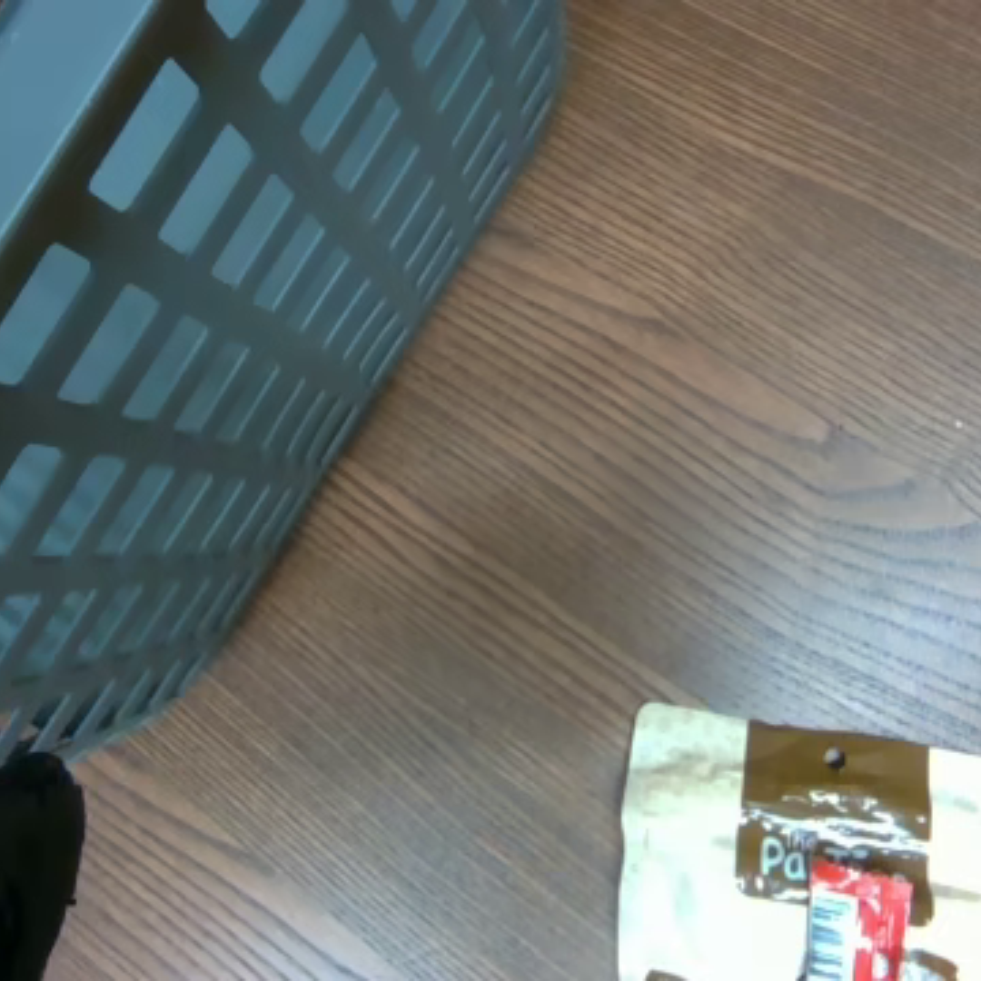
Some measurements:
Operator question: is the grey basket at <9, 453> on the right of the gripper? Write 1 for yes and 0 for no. 0
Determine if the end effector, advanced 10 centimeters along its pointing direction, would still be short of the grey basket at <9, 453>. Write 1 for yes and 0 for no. 0
